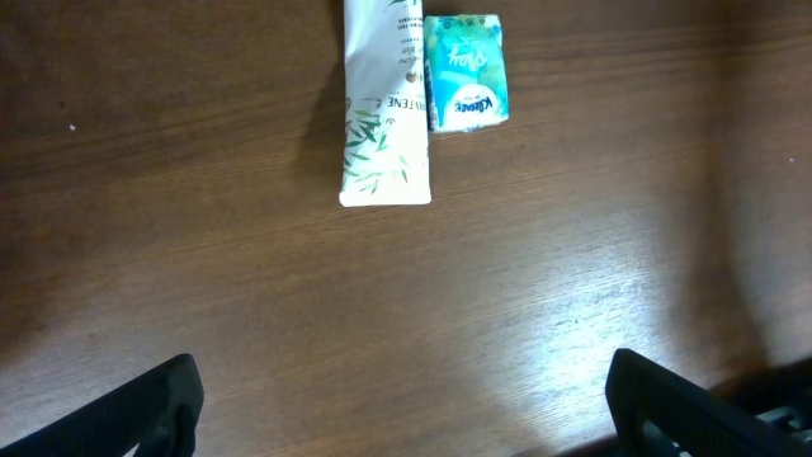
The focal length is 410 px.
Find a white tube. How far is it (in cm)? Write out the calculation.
Pixel: (385, 126)
Edges: (347, 103), (425, 103)
Apparent size = 425 - 347 = 78 px
Physical size: about 5.3 cm
Distance from the camera = focal length * physical size / apparent size = 410 * 5.3 / 78 = 27.9 cm
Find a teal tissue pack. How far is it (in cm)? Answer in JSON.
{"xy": [466, 83], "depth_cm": 28.3}
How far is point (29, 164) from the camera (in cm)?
25.6
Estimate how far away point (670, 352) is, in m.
0.381
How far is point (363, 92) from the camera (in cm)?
27.1
